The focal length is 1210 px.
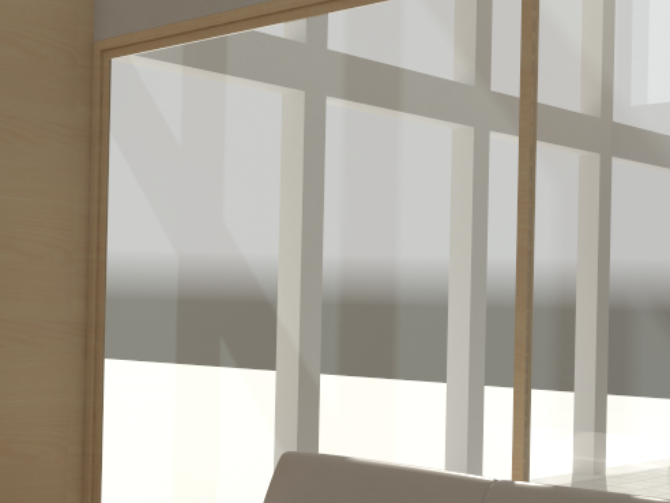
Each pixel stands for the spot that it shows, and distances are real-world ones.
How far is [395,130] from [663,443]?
65.8 inches

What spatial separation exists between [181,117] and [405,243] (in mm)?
1531

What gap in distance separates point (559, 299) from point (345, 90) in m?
1.38

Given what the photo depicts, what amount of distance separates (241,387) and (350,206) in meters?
1.02

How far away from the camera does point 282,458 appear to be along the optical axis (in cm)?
412

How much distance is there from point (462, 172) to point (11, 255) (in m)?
2.42

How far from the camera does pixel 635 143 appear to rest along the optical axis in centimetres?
418

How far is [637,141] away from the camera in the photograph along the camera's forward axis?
4170mm

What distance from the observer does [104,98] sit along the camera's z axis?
6.25 meters

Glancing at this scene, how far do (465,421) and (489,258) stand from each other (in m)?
0.63

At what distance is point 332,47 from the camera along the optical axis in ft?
17.0

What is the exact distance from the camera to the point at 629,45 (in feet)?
13.8

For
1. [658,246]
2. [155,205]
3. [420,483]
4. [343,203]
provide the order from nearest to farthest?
[420,483]
[658,246]
[343,203]
[155,205]

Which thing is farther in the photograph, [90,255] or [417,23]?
[90,255]

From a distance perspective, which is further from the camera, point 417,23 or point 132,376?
point 132,376

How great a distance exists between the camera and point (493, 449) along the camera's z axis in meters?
4.52

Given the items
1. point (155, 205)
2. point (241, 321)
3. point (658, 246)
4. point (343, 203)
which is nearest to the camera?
point (658, 246)

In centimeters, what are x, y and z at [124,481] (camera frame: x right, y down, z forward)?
(-106, 116, 599)

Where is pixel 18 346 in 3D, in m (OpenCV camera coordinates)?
(-1.57, 0.47, 5.91)

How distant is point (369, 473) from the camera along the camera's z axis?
3833mm

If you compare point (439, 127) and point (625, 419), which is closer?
point (625, 419)

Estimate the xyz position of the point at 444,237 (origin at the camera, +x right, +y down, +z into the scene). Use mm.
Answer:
(426, -52, 4731)

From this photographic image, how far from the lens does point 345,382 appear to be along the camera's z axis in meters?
5.04
